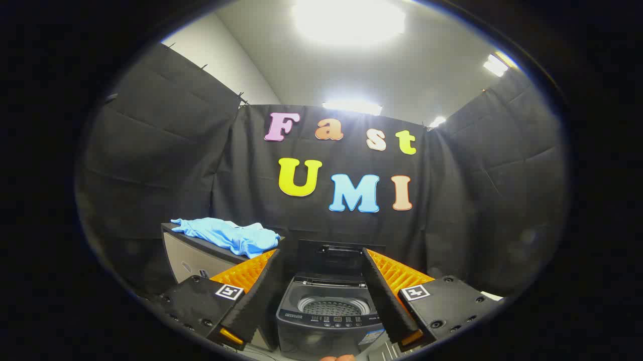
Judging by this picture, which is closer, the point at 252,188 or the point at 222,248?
the point at 222,248

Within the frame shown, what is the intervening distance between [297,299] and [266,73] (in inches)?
91.74

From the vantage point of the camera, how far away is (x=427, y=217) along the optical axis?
100.7 cm

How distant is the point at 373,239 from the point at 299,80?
6.922 ft

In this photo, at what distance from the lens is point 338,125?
1.260m

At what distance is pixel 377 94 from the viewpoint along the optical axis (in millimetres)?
1732

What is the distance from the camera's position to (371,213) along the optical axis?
1.071 metres

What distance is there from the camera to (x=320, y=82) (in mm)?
1644

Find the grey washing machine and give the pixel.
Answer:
[329, 321]

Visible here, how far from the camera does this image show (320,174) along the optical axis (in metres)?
1.162

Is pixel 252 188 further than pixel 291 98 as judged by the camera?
No

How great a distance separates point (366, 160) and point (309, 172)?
1.436 ft

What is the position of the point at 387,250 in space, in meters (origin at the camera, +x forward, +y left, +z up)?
(0.999, -0.438, -0.550)

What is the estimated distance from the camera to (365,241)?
1.019 meters

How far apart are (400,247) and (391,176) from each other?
0.622m

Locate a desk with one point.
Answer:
[200,256]

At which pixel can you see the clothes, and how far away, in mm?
(229,234), 346 mm

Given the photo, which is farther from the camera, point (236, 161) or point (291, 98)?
point (291, 98)

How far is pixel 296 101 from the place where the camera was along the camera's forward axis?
2065mm

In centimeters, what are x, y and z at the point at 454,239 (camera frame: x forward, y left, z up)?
(71.8, -82.0, -41.2)
